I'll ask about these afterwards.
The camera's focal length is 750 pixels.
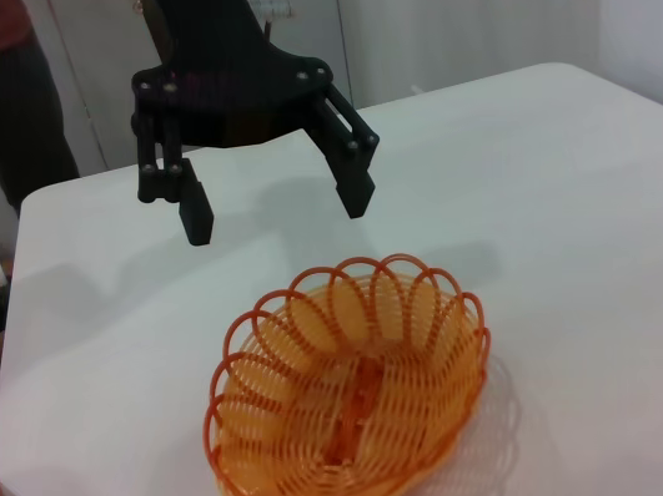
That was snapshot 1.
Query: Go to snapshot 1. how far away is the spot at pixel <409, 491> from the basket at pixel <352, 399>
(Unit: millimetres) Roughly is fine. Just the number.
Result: 61
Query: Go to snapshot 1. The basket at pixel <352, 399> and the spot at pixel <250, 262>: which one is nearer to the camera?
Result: basket at pixel <352, 399>
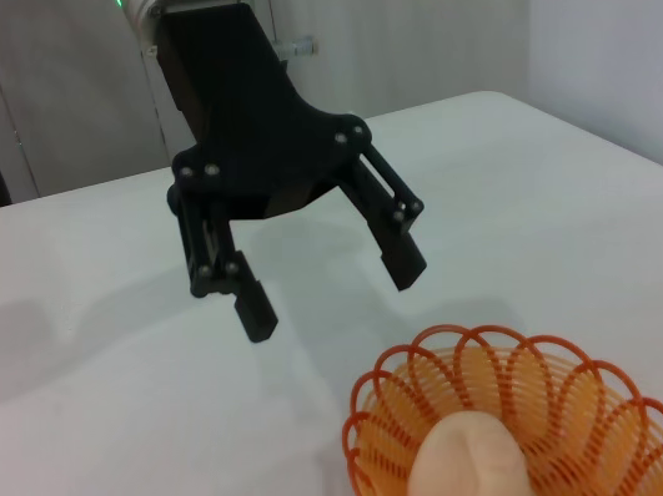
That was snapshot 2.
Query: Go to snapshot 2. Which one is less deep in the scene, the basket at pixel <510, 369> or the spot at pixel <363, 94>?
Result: basket at pixel <510, 369>
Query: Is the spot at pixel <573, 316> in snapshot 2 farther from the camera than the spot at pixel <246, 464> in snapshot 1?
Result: yes
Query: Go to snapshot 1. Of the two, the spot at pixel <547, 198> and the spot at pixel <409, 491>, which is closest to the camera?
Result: spot at pixel <409, 491>
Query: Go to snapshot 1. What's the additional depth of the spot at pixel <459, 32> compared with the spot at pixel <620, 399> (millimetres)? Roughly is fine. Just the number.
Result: 861
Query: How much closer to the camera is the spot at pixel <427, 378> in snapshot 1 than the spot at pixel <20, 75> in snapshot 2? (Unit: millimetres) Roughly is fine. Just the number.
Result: 1598
